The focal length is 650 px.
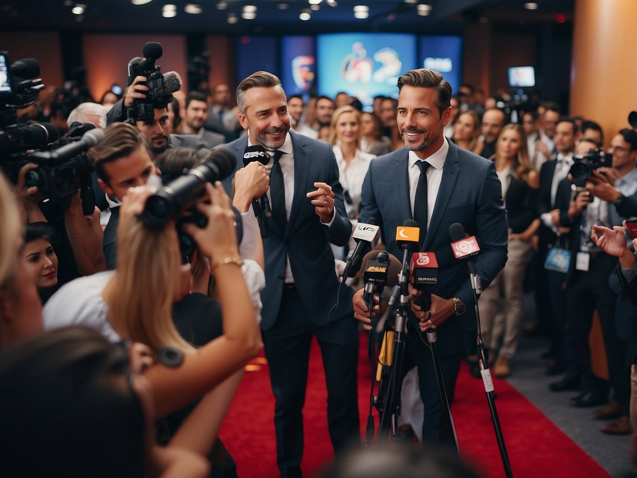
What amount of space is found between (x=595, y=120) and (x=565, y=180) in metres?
0.78

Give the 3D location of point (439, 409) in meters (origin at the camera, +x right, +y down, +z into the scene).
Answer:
(0.50, 0.70, 2.65)

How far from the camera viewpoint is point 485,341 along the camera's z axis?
4631 millimetres

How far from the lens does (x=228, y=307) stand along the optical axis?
139 cm

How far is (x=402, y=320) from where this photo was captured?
7.18ft

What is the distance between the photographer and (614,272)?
8.98ft

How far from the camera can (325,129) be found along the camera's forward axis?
644cm

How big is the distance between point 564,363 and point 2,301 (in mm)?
4065

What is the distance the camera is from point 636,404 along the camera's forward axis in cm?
260

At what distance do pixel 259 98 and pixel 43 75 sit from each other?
15.4m

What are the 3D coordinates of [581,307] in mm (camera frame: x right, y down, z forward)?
(1643, 426, 3990)

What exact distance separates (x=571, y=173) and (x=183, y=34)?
53.4 ft

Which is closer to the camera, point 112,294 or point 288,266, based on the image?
point 112,294

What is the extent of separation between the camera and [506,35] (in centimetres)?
1559

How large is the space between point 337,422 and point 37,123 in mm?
1699

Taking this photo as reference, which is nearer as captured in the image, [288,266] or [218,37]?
[288,266]

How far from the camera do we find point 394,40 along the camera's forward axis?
1715 centimetres

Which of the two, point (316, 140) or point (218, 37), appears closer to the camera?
point (316, 140)

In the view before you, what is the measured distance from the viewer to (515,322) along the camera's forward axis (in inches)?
179

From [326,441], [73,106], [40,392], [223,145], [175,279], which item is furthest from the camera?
[73,106]

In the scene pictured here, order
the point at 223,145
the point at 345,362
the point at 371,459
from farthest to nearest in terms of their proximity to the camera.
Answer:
the point at 345,362, the point at 223,145, the point at 371,459

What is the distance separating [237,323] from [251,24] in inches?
665

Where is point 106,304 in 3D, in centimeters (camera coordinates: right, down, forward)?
(-47, 15, 146)
